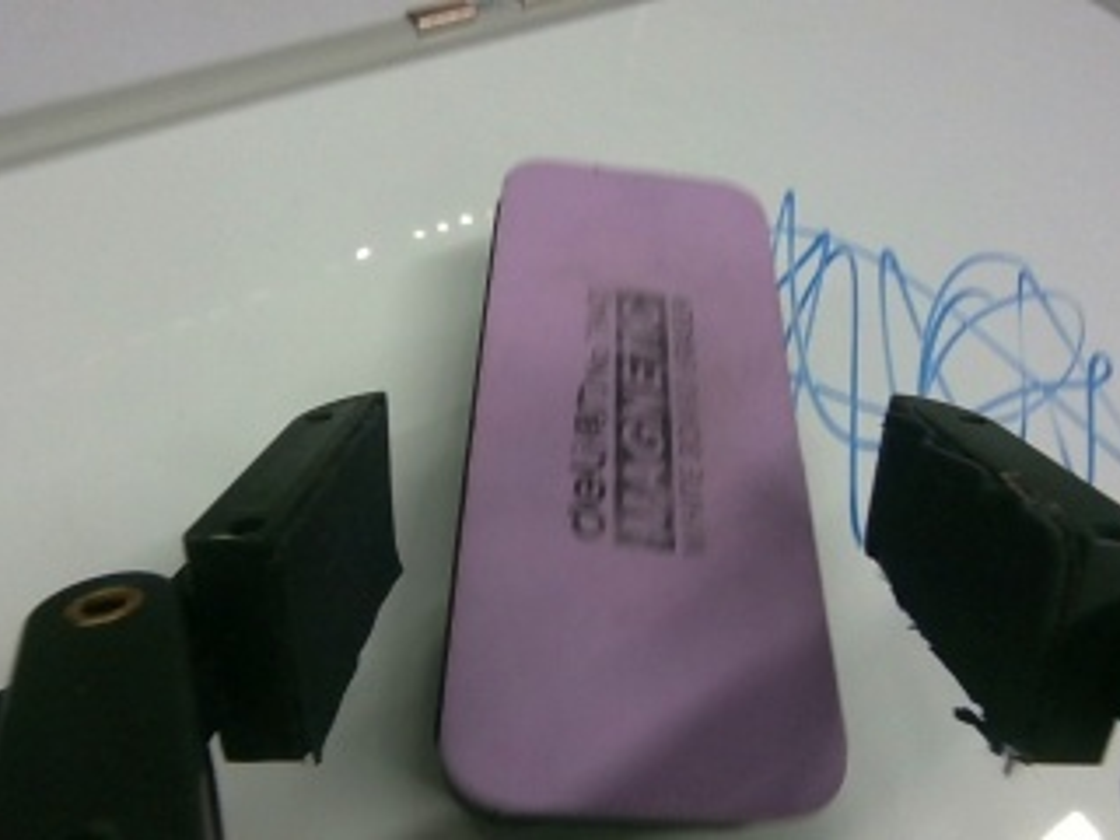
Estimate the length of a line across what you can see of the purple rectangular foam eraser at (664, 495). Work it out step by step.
Physical span ≈ 4.4 cm
Endpoints: (466, 488), (805, 501)
Span in pixels = √((805 - 466)² + (501 - 488)²) = 339 px
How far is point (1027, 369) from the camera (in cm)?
17.0
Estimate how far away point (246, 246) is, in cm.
16.2
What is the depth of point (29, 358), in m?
0.142
